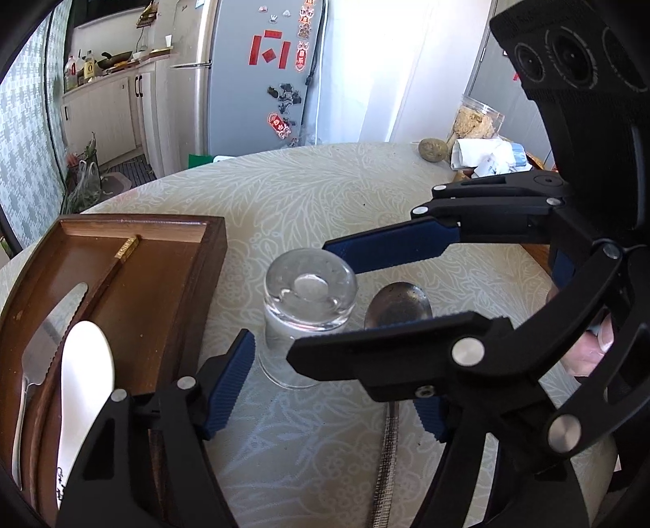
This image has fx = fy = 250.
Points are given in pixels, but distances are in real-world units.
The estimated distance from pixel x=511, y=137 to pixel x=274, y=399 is 1510 mm.
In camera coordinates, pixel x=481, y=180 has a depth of 100 mm.
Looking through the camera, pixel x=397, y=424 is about 109 mm away.
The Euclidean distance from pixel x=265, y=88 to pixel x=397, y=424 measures 826 mm.
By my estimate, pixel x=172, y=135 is 779 mm from the camera.
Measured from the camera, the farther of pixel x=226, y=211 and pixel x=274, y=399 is pixel x=226, y=211.
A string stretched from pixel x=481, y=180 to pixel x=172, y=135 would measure 1096 mm.
